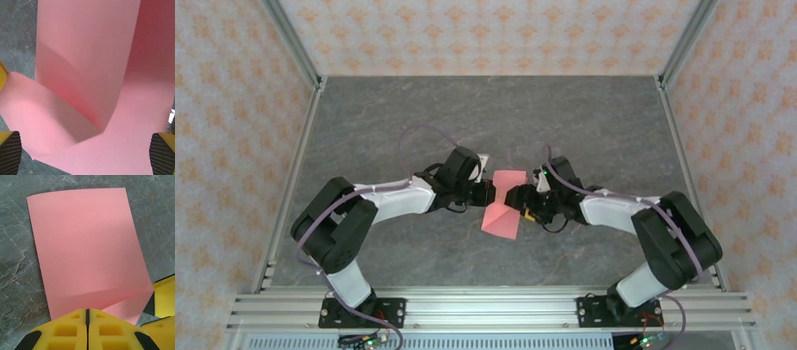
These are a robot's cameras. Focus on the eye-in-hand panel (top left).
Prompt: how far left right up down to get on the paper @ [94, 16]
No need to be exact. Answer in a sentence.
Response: Move the gripper 0 in right and 2 in up.

